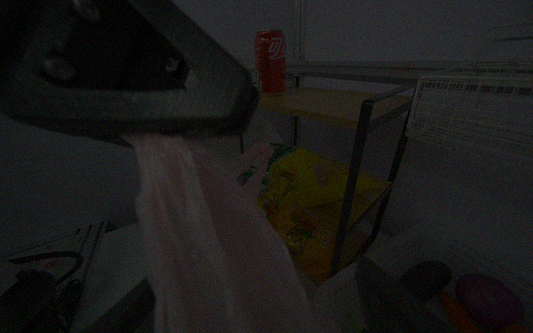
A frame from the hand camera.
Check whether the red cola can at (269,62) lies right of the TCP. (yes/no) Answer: yes
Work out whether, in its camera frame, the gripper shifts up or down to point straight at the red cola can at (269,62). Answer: up
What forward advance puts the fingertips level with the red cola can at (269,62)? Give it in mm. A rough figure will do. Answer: ~354 millimetres
